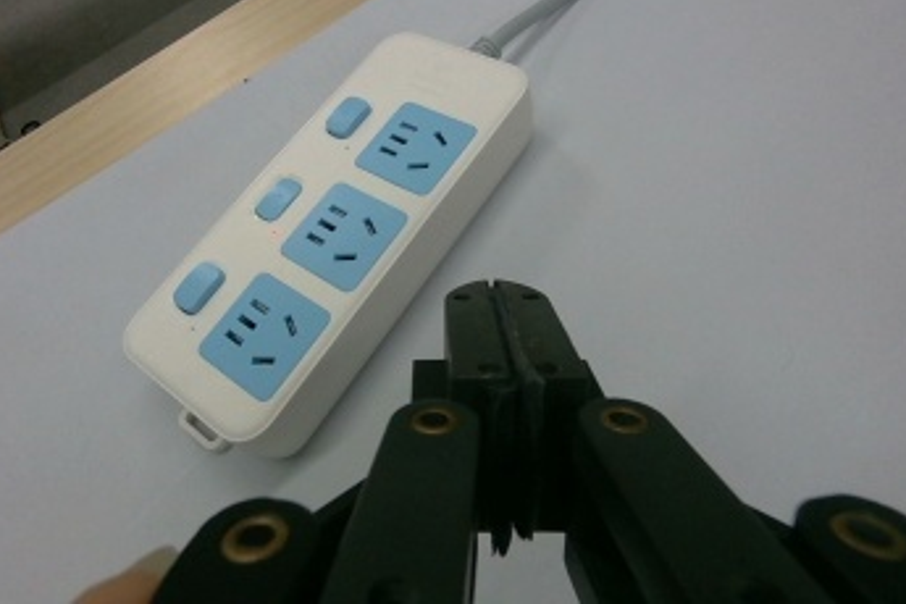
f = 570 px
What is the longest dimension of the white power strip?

around 17cm

